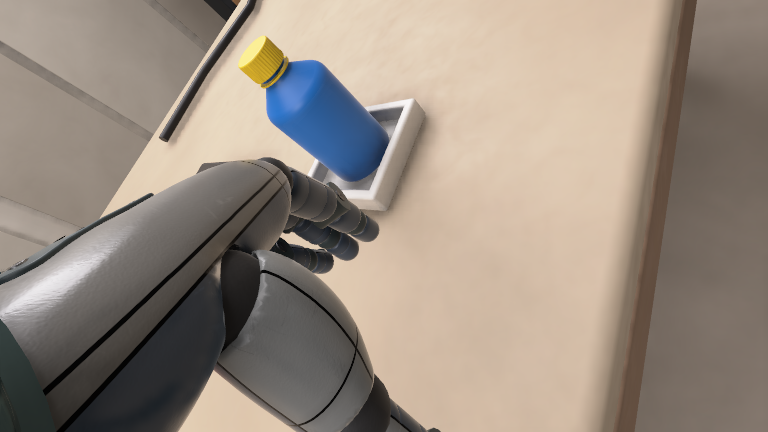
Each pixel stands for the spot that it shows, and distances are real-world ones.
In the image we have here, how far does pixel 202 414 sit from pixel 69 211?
88.35 inches

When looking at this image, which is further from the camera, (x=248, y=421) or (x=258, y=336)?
(x=248, y=421)

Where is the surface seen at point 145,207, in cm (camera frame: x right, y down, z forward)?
(-5.0, -0.2, 7.9)

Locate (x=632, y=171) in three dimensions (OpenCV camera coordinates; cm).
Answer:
(15.2, -2.7, 23.1)

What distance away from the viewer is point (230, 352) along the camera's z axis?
3.00 inches

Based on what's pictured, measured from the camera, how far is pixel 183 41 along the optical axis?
7.765ft

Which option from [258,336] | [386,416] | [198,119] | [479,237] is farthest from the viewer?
[198,119]

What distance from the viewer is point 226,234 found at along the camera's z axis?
8.3cm

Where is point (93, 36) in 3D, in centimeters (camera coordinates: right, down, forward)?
(-156.4, -96.7, 203.7)

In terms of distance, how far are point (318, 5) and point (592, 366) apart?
0.731 metres

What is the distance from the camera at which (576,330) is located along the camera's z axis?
20.7 centimetres

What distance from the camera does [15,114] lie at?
1.837 meters

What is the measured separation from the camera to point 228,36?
92.4cm

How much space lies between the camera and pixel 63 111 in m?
1.967

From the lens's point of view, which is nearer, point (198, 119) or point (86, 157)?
point (198, 119)

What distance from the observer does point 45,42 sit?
189.9 centimetres

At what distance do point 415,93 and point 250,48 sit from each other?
172 millimetres

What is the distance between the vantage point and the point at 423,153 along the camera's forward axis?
13.63 inches

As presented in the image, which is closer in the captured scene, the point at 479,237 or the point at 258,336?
the point at 258,336

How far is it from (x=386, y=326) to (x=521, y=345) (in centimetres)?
10.0

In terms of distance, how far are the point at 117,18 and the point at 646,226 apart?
272.6 cm

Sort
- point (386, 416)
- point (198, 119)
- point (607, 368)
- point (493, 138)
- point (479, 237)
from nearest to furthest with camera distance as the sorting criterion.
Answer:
point (386, 416) → point (607, 368) → point (479, 237) → point (493, 138) → point (198, 119)

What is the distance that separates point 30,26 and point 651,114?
2641 mm
